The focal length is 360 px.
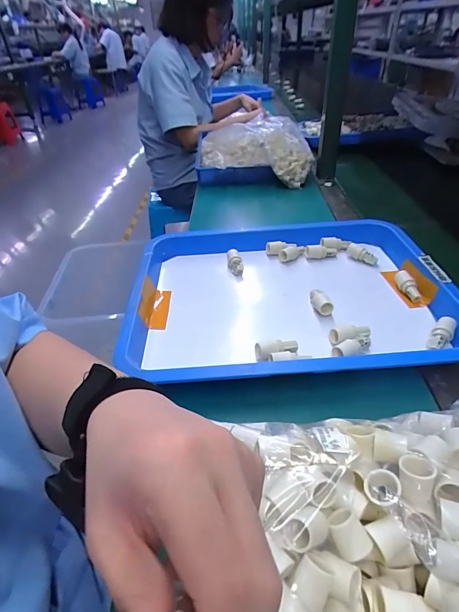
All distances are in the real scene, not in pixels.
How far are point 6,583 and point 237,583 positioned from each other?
0.208 meters

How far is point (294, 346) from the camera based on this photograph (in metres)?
0.431

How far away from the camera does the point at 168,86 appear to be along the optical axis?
1.328 meters

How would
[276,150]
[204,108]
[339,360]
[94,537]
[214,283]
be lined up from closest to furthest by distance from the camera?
1. [94,537]
2. [339,360]
3. [214,283]
4. [276,150]
5. [204,108]

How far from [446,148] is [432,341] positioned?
2.618ft

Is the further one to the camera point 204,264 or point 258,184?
point 258,184

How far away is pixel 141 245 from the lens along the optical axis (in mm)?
1513

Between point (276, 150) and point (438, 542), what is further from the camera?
point (276, 150)

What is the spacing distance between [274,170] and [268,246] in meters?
0.359

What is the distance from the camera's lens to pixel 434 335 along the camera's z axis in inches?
16.98

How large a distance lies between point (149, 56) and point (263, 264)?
4.094ft

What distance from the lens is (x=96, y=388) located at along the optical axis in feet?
0.700

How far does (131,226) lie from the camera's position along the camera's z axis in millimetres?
2556

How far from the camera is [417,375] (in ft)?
1.323

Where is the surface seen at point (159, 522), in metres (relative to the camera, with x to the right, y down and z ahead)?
(-0.024, 0.075, 0.124)

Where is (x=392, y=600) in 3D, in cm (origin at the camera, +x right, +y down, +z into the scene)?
(9.5, 17.3, 20.9)

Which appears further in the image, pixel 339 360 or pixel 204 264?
pixel 204 264

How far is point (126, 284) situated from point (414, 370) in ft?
4.354

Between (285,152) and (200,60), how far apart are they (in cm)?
91.8

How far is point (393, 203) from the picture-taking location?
0.801m

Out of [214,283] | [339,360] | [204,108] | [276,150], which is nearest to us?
[339,360]

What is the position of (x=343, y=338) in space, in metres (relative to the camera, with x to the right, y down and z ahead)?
(0.136, 0.038, 0.426)

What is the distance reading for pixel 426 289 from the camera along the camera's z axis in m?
0.503
